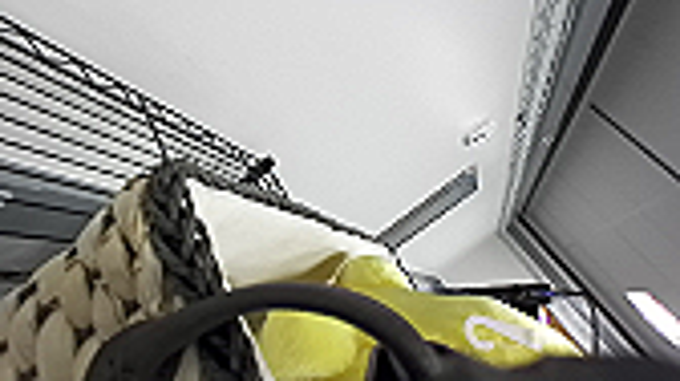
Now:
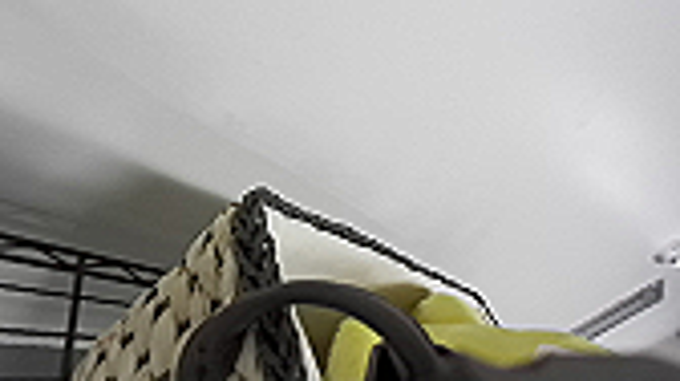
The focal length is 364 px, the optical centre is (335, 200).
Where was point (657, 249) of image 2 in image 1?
[464, 131]
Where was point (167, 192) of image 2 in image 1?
out of view
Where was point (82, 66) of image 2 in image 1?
out of view
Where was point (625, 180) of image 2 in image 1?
[428, 45]
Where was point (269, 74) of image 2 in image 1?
out of view
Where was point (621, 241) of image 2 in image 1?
[435, 114]
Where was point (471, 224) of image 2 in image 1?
[308, 64]
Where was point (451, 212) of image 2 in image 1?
[288, 44]
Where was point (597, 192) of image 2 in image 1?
[408, 53]
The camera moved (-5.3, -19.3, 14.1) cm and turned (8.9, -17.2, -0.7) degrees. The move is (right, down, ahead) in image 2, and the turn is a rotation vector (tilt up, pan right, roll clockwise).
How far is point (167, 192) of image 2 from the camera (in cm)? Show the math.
In image 1: out of view, so can't triangulate
Depth ~ 34.5 cm
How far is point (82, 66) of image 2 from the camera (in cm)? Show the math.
In image 1: out of view, so can't triangulate
Depth ~ 24.6 cm
